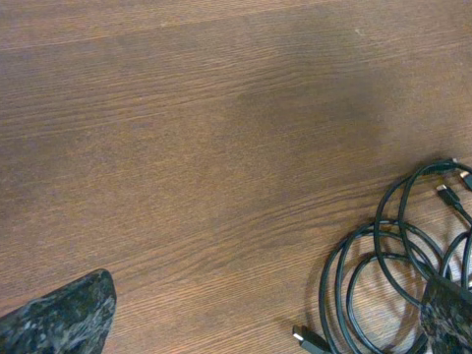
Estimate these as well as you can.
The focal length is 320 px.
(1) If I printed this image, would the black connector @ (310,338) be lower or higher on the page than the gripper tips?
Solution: Lower.
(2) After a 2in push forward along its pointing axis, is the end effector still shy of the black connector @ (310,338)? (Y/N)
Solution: Y.
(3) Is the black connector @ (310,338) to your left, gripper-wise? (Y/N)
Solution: N.
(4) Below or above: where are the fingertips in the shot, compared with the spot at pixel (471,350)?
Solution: Above.
